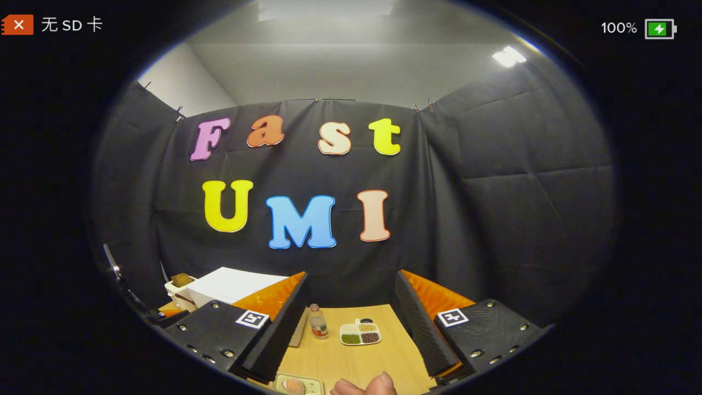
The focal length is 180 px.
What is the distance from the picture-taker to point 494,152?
550 mm

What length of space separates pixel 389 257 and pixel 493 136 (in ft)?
2.85

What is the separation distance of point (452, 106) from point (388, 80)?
1.79 m

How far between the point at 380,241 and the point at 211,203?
3.217ft

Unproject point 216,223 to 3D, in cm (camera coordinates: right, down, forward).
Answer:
(-74.8, 14.1, 75.9)

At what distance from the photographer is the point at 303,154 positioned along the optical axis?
90.2 cm

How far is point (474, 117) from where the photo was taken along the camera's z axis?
0.63 m

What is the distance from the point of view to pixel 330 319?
0.61 meters

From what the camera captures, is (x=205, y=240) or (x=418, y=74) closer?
(x=205, y=240)

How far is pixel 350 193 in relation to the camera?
3.007 ft

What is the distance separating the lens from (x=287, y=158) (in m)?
0.88

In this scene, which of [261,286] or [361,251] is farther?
[361,251]

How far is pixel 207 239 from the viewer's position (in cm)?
73.9

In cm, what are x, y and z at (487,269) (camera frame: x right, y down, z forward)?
(60.3, 34.5, 55.1)

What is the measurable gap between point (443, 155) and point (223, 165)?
1.26 meters

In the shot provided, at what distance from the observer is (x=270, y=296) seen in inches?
3.81

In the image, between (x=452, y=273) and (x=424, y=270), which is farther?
(x=424, y=270)
